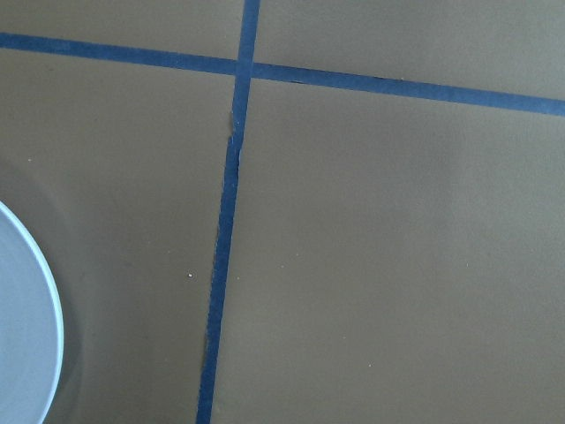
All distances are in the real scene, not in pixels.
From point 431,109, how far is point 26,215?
0.921 ft

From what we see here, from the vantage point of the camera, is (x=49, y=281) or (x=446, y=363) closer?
(x=49, y=281)

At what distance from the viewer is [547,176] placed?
27.6 cm

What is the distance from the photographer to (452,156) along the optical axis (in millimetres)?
274

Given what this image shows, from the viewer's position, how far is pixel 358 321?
281mm

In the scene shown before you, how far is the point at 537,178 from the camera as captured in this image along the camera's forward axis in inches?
10.86

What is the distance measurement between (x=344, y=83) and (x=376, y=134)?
40mm

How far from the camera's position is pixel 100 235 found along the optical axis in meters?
0.275

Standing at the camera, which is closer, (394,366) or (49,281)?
(49,281)

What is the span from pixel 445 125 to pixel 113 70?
22.3cm

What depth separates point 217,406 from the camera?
283 mm

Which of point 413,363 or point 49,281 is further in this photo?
point 413,363

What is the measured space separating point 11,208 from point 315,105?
0.216m

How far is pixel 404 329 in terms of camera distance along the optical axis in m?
0.281

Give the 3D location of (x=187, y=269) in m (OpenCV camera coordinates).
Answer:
(-0.065, 0.040, 0.278)

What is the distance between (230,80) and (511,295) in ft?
0.788

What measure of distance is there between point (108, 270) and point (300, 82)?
181 millimetres

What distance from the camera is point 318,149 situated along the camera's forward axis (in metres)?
0.273

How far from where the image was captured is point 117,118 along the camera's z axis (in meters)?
0.271

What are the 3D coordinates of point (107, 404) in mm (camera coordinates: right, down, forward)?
(-122, 134, 283)

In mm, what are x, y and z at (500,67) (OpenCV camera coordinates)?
(144, -95, 271)
